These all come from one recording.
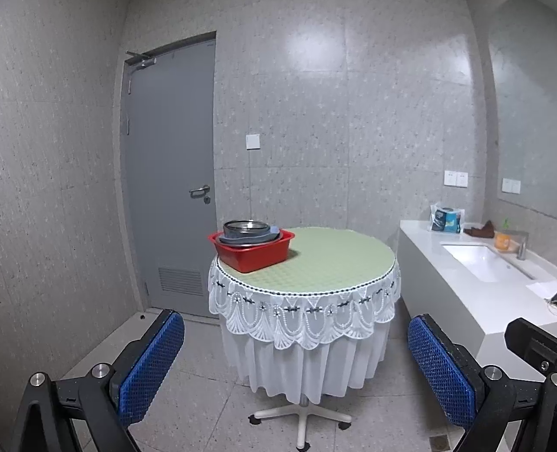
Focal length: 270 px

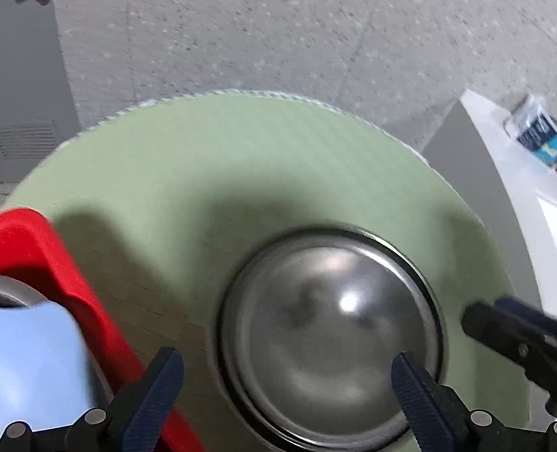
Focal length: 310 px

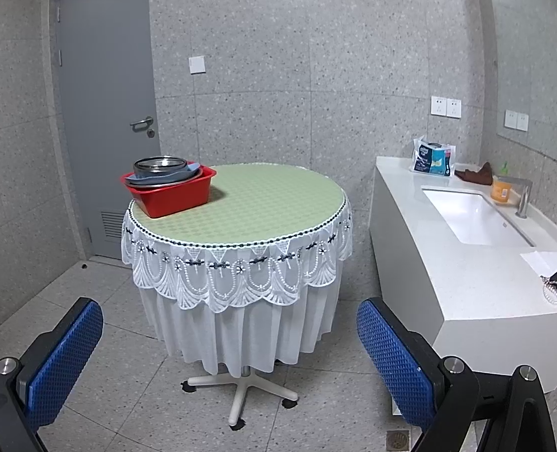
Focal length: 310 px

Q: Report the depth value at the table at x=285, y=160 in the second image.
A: The estimated depth of the table at x=285, y=160 in the second image from the camera is 35 centimeters.
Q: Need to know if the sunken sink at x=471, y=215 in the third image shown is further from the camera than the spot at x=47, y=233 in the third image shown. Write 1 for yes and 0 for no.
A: 0
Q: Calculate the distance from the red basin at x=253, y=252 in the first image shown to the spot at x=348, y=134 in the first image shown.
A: The segment joining the red basin at x=253, y=252 in the first image shown and the spot at x=348, y=134 in the first image shown has a length of 106 centimeters.
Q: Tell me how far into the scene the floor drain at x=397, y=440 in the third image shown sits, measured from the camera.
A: The z-distance from the camera to the floor drain at x=397, y=440 in the third image shown is 98 centimeters.
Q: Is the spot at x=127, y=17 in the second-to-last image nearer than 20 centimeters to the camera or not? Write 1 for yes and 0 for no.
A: 0
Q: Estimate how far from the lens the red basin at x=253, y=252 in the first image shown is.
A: The distance between the camera and the red basin at x=253, y=252 in the first image shown comes out to 74 centimeters.
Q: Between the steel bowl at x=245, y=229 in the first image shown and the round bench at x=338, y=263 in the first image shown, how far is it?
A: A string stretched from the round bench at x=338, y=263 in the first image shown to the steel bowl at x=245, y=229 in the first image shown would measure 29 centimeters.
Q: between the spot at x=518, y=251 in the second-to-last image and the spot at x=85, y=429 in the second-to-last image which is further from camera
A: Checking the spot at x=518, y=251 in the second-to-last image against the spot at x=85, y=429 in the second-to-last image, the farther from the camera turns out to be the spot at x=518, y=251 in the second-to-last image.
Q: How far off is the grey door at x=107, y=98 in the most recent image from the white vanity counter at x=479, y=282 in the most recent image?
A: The distance separating the white vanity counter at x=479, y=282 in the most recent image and the grey door at x=107, y=98 in the most recent image is roughly 200 centimeters.
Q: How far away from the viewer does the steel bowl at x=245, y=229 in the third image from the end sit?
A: Looking through the camera, the steel bowl at x=245, y=229 in the third image from the end is about 79 centimeters away.
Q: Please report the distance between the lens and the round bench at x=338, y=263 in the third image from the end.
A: The depth at the round bench at x=338, y=263 in the third image from the end is 79 centimeters.
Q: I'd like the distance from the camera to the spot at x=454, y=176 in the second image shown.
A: The spot at x=454, y=176 in the second image shown appears at a camera distance of 68 centimeters.
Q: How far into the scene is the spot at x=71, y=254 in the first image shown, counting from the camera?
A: Seen from the camera, the spot at x=71, y=254 in the first image shown lies at a depth of 144 centimeters.
